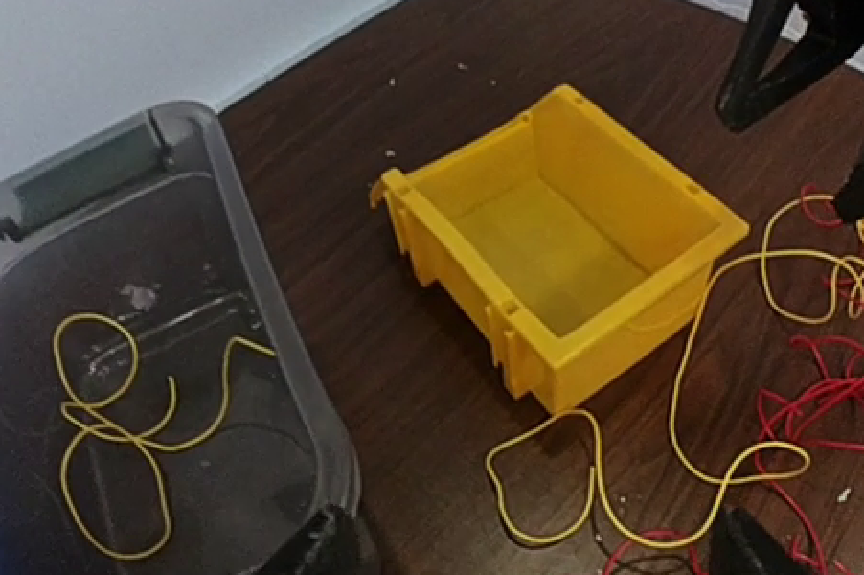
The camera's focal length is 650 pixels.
Operator: So is the yellow bin at (x=571, y=242) left of the fingers, or right of them?
[a] right [b] left
Robot: a
Operator: Determine the axial distance between the fingertips and the yellow bin at (x=571, y=242).
[a] 28.2cm [b] 19.1cm
Robot: a
Operator: side-to-side offset of the grey bin at (x=133, y=229) from fingertips
[a] right 21.5cm [b] left 21.5cm
Robot: b
